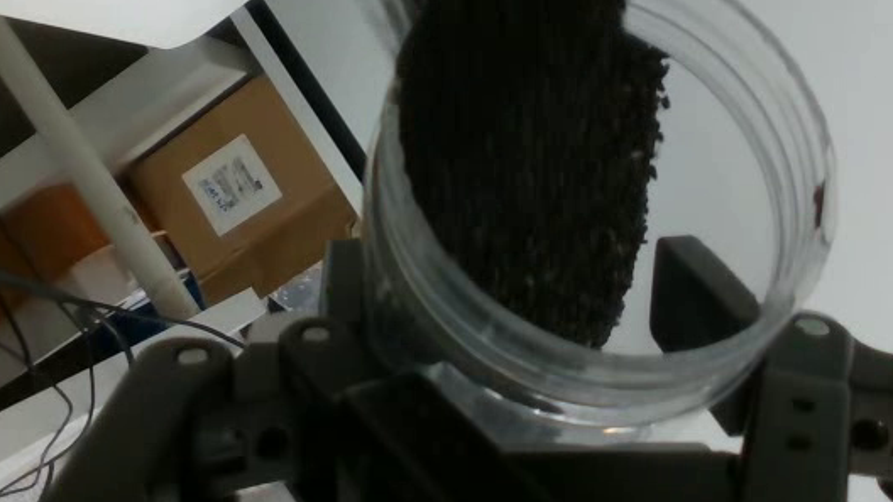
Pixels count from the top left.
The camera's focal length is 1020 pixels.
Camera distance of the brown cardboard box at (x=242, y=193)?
1278 millimeters

